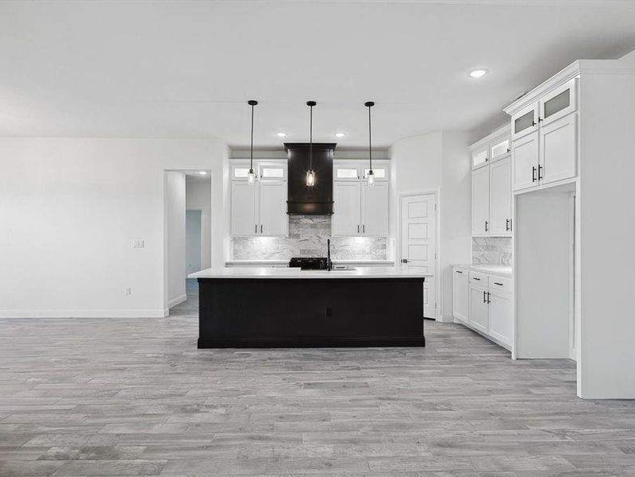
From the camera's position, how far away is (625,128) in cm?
325

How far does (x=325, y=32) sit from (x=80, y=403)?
3603mm

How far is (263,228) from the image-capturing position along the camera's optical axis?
7329 millimetres

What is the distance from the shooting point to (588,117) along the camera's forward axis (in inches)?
128

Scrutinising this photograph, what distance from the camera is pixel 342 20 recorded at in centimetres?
311

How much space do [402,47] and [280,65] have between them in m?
1.18

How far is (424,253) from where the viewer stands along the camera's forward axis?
6.58m

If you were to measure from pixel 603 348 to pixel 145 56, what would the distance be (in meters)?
4.74

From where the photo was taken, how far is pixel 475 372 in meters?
3.91

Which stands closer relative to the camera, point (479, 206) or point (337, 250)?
point (479, 206)

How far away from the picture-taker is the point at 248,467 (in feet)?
7.49

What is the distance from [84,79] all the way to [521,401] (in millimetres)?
5239

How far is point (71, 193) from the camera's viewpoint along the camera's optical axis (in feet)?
21.9

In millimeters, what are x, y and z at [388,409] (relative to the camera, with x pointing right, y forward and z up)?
(542, 3041, -1306)

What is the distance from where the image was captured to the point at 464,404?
3.15 m

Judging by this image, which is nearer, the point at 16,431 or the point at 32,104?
the point at 16,431

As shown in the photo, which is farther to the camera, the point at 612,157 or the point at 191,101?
the point at 191,101

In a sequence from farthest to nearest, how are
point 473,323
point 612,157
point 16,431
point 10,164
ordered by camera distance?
point 10,164 > point 473,323 > point 612,157 > point 16,431

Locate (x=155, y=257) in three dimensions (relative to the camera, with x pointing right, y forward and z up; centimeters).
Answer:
(-274, 671, -32)

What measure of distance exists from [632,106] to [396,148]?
3965mm

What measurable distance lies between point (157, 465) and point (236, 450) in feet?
1.50

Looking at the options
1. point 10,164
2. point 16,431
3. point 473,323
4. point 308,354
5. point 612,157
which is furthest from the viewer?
point 10,164

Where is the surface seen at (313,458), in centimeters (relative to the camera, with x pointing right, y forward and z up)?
(-3, 238, -131)
